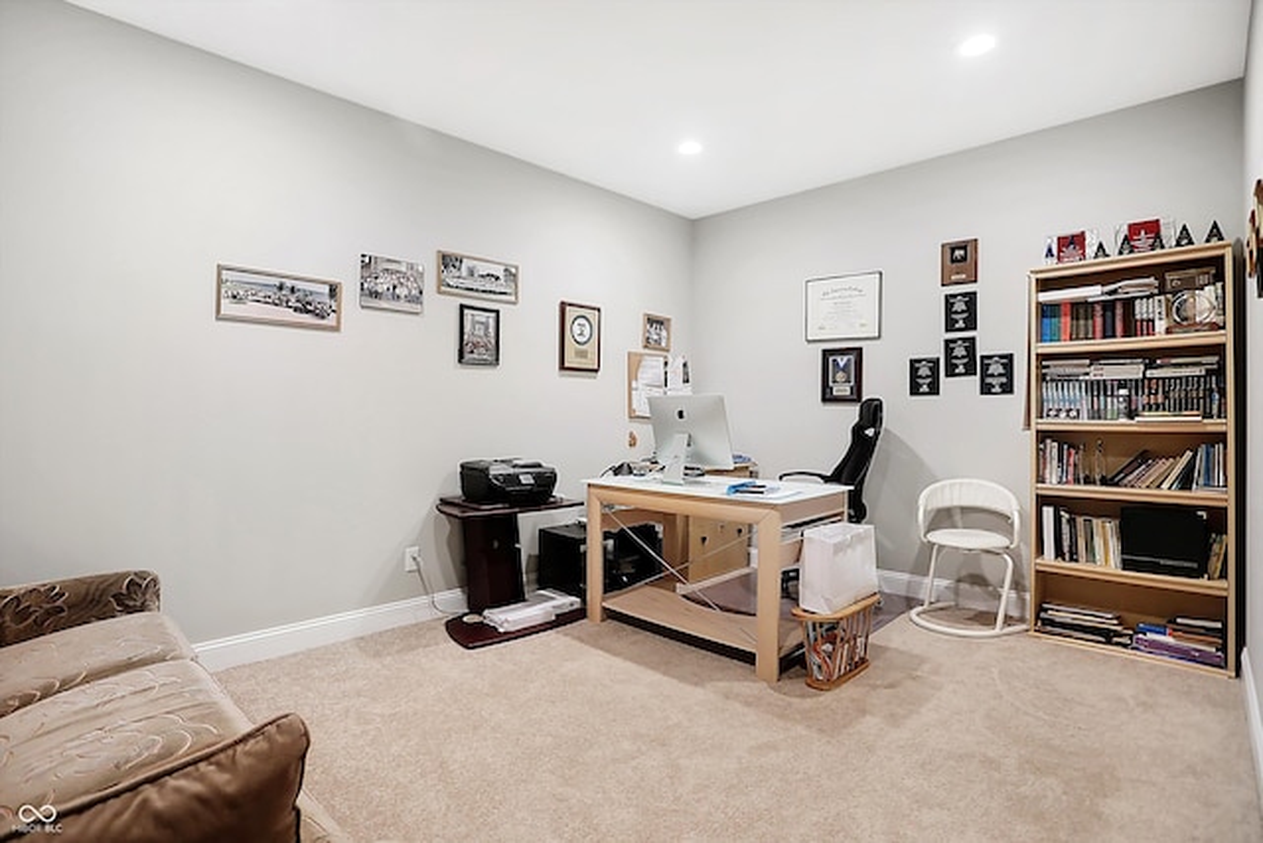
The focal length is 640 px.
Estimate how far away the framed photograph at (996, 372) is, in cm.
375.2
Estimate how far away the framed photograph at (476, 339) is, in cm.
383.2
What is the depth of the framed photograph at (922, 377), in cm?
404.3
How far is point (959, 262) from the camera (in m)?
3.89
